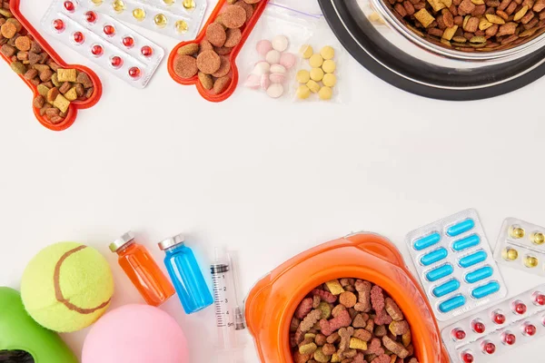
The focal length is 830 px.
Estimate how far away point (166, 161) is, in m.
0.621
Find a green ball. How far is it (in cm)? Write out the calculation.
Location: (67, 287)
Edges: (24, 308), (109, 266)
Apparent span = sqrt((109 - 24)^2 + (308 - 266)^2) = 95 px
True span ≈ 6.5 cm
Distance = focal length * true span / apparent span = 830 * 6.5 / 95 = 56.8 cm
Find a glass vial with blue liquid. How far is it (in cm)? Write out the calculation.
Location: (185, 275)
Edges: (170, 238), (201, 309)
Apparent span = sqrt((201 - 170)^2 + (309 - 238)^2) = 77 px
True span ≈ 5.8 cm
Distance = focal length * true span / apparent span = 830 * 5.8 / 77 = 62.5 cm
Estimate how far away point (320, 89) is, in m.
0.617
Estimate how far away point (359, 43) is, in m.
0.609
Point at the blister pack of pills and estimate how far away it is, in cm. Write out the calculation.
Location: (455, 265)
Edges: (439, 220), (471, 309)
Apparent span = sqrt((471 - 439)^2 + (309 - 220)^2) = 95 px
True span ≈ 7.0 cm
Distance = focal length * true span / apparent span = 830 * 7.0 / 95 = 61.2 cm
